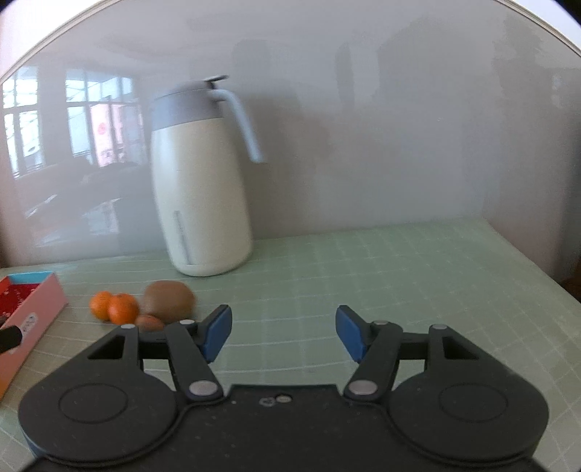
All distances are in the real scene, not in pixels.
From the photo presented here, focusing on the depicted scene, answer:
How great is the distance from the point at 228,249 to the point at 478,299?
33.1 cm

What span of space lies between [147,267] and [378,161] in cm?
43.3

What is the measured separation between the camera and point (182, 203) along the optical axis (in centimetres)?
32.7

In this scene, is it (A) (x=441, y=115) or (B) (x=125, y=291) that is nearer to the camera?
(B) (x=125, y=291)

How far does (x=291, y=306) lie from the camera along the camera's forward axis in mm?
300

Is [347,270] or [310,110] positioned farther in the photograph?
[310,110]

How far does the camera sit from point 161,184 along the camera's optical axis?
1.086 ft

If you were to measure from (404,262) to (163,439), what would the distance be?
369 millimetres

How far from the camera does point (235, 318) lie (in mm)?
289

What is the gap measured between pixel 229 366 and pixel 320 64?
441 millimetres

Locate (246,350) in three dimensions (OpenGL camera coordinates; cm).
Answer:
(-3.6, -9.8, -24.5)

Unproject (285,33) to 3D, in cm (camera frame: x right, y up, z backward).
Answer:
(0.3, 35.0, -34.1)

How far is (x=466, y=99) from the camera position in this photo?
373mm

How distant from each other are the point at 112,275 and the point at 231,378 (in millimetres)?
320

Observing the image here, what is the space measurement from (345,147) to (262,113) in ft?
0.487

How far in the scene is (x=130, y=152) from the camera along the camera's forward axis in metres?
0.422

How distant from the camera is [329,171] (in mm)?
441

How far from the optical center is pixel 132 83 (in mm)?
367

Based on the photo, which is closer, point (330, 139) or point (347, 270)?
point (347, 270)

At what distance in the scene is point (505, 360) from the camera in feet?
0.567

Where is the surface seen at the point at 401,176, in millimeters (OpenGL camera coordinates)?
(208, 128, -442)
